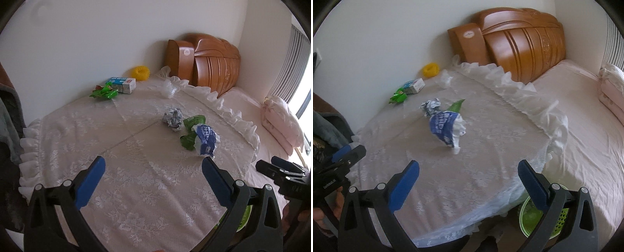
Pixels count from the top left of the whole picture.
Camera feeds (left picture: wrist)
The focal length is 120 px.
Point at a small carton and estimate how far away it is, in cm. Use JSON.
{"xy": [123, 84], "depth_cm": 40.8}
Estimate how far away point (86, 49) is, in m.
0.316
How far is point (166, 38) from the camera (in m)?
0.480
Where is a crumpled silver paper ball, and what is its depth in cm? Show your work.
Location: (173, 117)
Edge pixels: (166, 112), (182, 124)
Size in pixels = √((182 − 166)² + (124 − 112)²) = 20 px
Real size ≈ 5.2 cm
Distance from the camera = focal length × real size / size in pixels = 120 × 5.2 / 20 = 31.2 cm
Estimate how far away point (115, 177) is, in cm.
22.6
